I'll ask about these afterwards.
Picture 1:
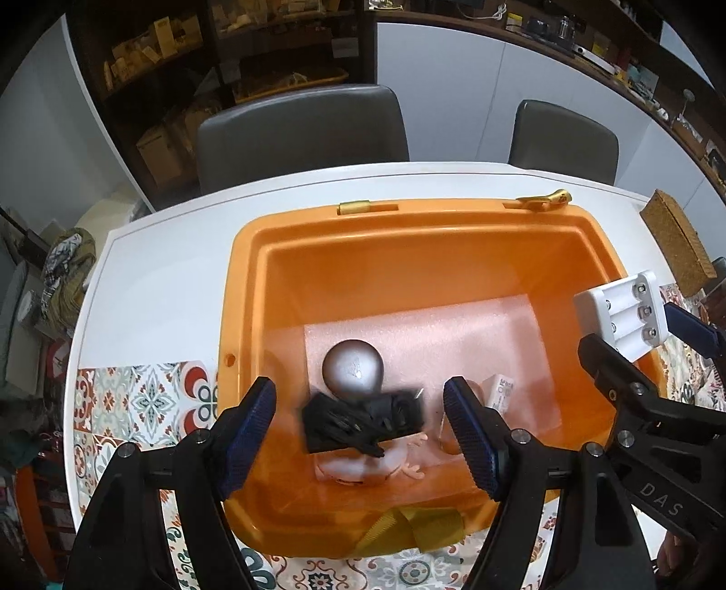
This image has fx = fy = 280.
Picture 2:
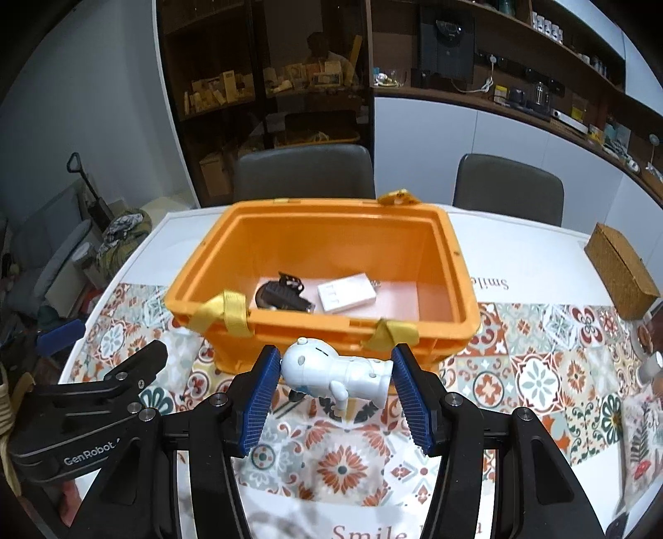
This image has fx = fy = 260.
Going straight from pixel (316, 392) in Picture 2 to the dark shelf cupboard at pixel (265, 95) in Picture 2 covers 1.054m.
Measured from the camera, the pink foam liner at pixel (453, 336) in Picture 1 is 0.270m away.
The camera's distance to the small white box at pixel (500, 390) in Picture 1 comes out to 0.208m.
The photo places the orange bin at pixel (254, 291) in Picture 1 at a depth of 0.159m.
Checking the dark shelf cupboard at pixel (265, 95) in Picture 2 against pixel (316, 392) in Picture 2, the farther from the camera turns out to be the dark shelf cupboard at pixel (265, 95) in Picture 2.
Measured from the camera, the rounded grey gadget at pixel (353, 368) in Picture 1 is 0.232m away.
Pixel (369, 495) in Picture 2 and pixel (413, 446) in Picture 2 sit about 0.076m from each other.
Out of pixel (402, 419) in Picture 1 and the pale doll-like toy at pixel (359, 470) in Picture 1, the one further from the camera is the pale doll-like toy at pixel (359, 470) in Picture 1.
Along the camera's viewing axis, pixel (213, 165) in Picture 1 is 0.393m out.
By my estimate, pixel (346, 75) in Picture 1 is 0.659m from the camera.
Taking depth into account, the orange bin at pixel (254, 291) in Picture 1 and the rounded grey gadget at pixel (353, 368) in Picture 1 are 0.111m apart.
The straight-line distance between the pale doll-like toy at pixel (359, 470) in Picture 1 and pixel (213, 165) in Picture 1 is 0.494m.
